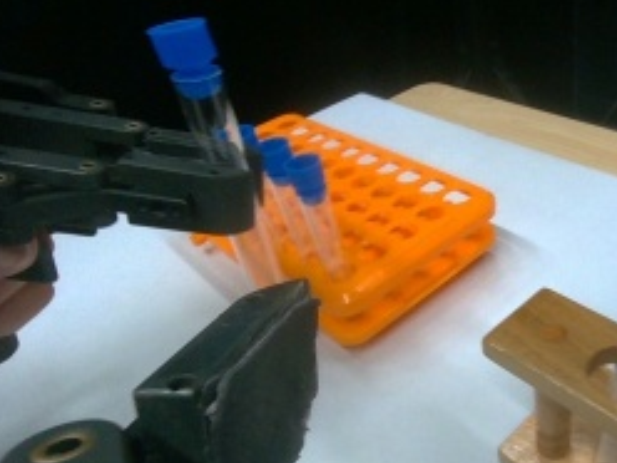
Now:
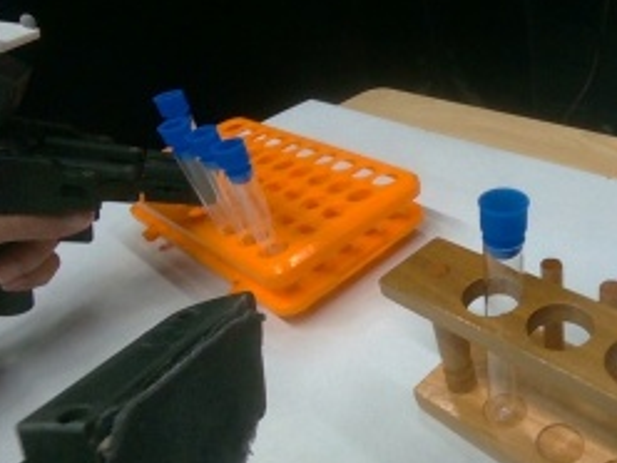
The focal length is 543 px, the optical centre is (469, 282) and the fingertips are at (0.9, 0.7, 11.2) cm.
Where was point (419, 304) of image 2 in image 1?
[533, 376]
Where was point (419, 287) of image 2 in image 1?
[532, 354]
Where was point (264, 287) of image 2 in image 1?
[330, 316]
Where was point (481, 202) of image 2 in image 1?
out of view
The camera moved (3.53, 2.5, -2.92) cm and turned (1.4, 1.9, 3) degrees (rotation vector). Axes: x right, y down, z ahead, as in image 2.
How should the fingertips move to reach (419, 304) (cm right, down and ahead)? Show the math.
Same point in image 1: (533, 376)
Lens distortion: small
With the camera's turn undone = (533, 376) rotated by (-1.4, -1.9, -3) degrees = (520, 386)
Shift in x = 520 - 419 = 101 px
Pixels from centre = 520 - 469 = 51 px
Depth = (focal length * move right - pixels from centre * move ahead) / shift = (543 * 3.53 - 51 * (-2.92)) / 101 = (1916.79 - (-148.92)) / 101 = 2065.71 / 101 = 20.5 cm
Right of the camera = (x - centre x) * depth / focal length = (419 - 469) * 20.5 / 543 = -1.9 cm
Down from the camera = (y - centre y) * depth / focal length = (304 - 282) * 20.5 / 543 = 0.8 cm
From the fingertips = (right, down, depth) - fingertips = (-1.9, 0.8, 20.5) - (0.9, 0.7, 11.2) = (-2.8, 0.1, 9.3) cm
Is that point where the fingertips would close? no
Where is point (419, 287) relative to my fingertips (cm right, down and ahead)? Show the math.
Same point in image 1: (532, 354)
Lens distortion: small
With the camera's turn undone = (532, 354) rotated by (-1.4, -1.9, -3) degrees = (518, 364)
Shift in x = 518 - 419 = 99 px
Pixels from centre = 518 - 469 = 49 px
Depth = (focal length * move right - pixels from centre * move ahead) / shift = (543 * 3.53 - 49 * (-2.92)) / 99 = (1916.79 - (-143.08)) / 99 = 2059.87 / 99 = 20.8 cm
Right of the camera = (x - centre x) * depth / focal length = (419 - 469) * 20.8 / 543 = -1.9 cm
Down from the camera = (y - centre y) * depth / focal length = (287 - 282) * 20.8 / 543 = 0.2 cm
From the fingertips = (right, down, depth) - fingertips = (-1.9, 0.2, 20.8) - (0.9, 0.7, 11.2) = (-2.8, -0.5, 9.6) cm
Is that point where the fingertips would close? no
